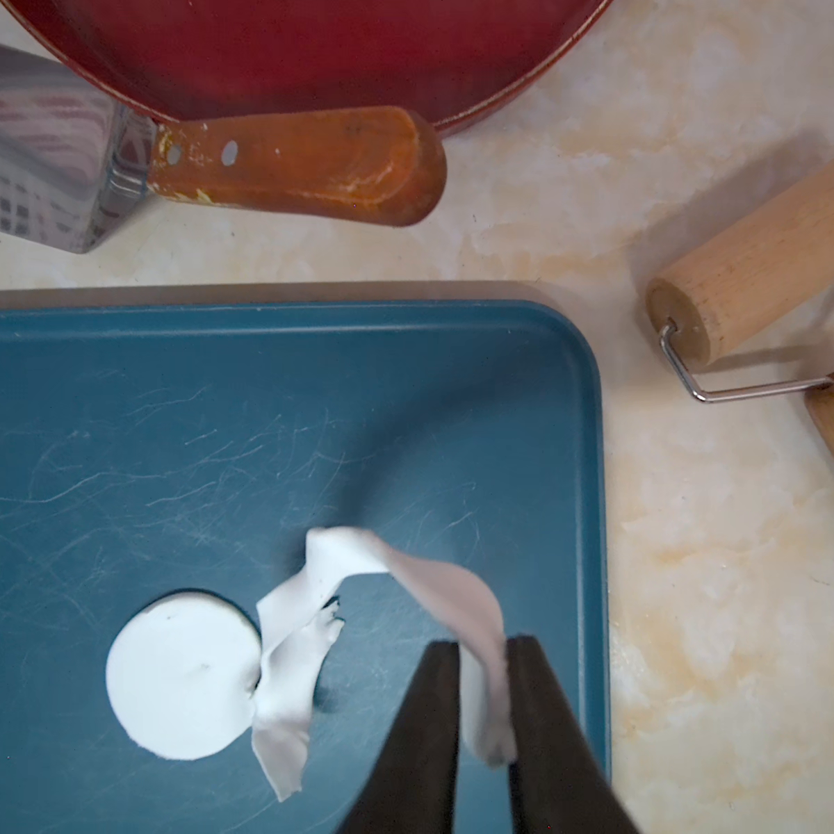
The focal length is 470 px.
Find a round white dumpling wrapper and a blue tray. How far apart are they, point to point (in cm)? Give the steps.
Round white dumpling wrapper: at (183, 661), depth ~ 19.3 cm
Blue tray: at (58, 464), depth ~ 19.6 cm
Offset across the image ~ 9.4 cm
Depth offset = 19.6 - 19.3 = 0.3 cm
Straight-line distance = sqrt(offset across the image**2 + depth offset**2) = sqrt(9.4**2 + 0.3**2) = 9.4 cm
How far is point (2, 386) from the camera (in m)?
0.196
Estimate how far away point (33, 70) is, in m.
0.201
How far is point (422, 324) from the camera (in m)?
0.202
